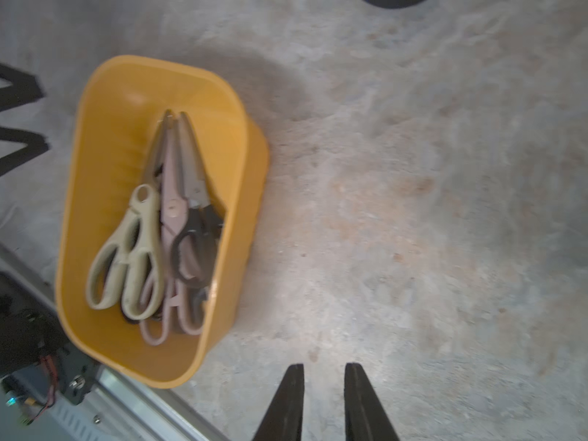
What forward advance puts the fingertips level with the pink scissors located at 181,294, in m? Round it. around 0.12 m
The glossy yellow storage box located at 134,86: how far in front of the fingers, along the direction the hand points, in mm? around 191 mm
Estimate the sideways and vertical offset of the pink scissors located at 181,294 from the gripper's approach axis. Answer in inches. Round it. left 6 in, down 3 in
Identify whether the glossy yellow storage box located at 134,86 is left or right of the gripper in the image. left
